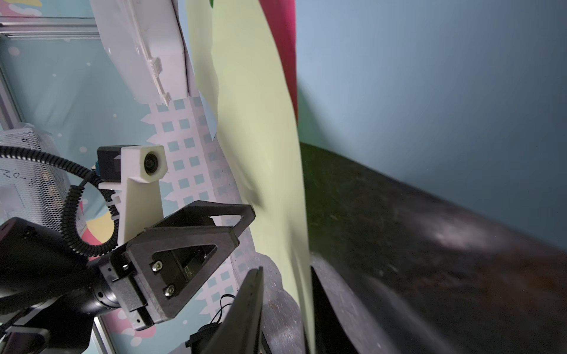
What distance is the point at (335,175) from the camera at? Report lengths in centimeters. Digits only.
7.7

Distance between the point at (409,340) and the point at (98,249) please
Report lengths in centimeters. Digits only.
25.7

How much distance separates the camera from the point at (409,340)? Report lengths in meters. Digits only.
0.065

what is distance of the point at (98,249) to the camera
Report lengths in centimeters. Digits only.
19.5

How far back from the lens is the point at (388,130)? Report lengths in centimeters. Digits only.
5.1

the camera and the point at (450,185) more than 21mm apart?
yes

